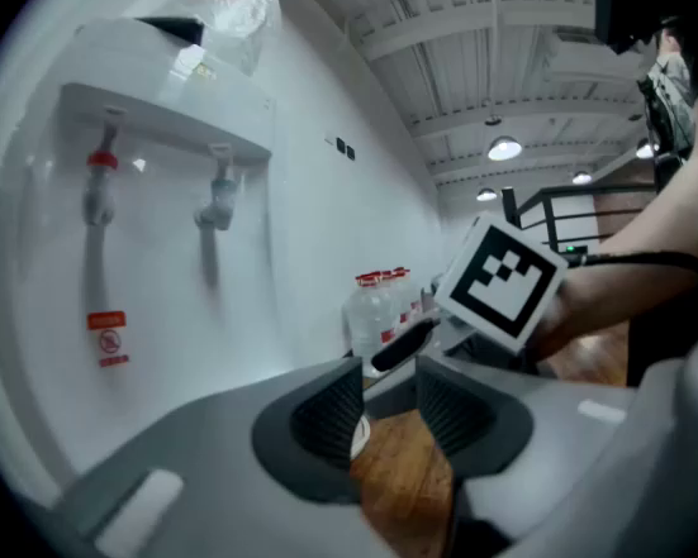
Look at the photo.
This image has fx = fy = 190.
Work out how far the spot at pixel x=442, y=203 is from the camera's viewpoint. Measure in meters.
Around 3.635 meters.
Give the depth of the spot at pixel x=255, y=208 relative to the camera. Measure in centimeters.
Around 23.4 centimeters.
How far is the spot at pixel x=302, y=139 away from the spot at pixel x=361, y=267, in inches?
Around 31.1 inches.
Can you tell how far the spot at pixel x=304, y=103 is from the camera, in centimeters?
Around 80.0 centimeters.
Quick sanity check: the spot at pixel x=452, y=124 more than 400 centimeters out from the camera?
No.
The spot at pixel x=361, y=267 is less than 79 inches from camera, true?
Yes.
